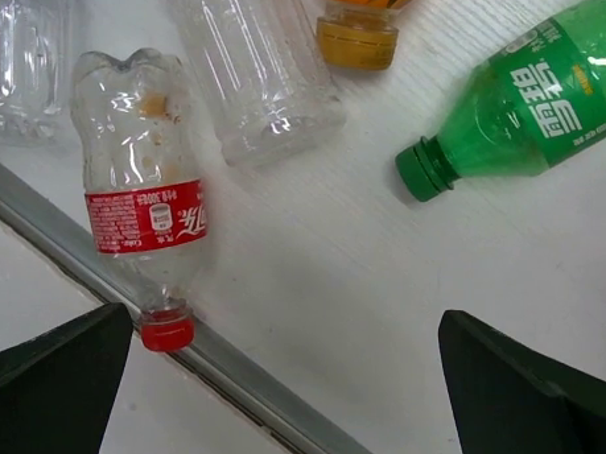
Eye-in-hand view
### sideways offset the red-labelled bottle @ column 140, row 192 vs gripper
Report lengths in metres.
left 0.078

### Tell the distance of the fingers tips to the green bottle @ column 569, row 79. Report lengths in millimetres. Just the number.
166

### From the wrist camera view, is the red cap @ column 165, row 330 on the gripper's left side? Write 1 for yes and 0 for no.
1

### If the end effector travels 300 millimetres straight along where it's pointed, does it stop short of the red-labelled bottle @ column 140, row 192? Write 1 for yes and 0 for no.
0

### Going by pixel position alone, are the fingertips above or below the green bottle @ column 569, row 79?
below

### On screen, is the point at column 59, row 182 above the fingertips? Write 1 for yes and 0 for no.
1

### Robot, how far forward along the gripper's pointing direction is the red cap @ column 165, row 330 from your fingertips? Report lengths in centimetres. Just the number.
7.7

